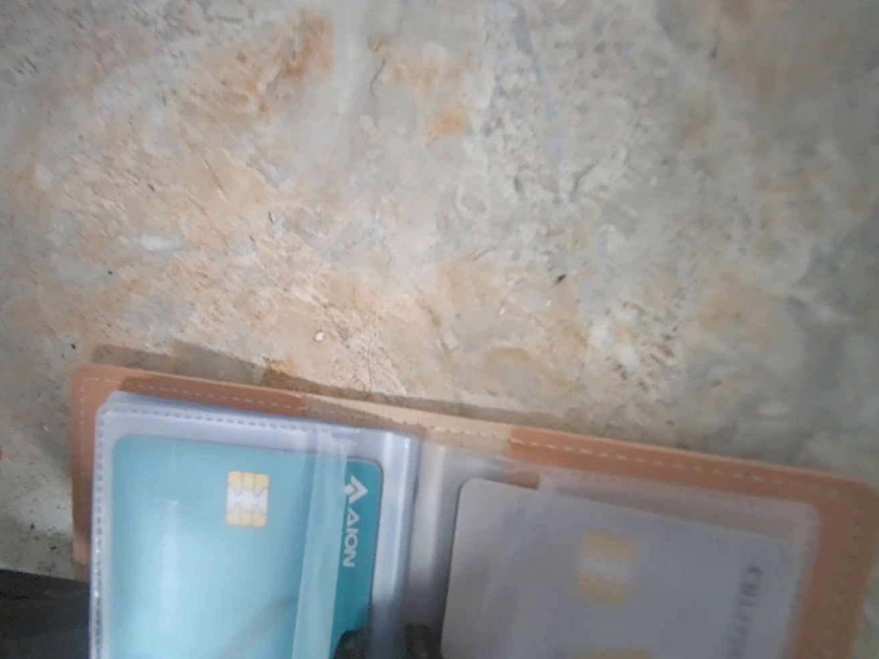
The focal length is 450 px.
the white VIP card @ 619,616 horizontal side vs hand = Right.
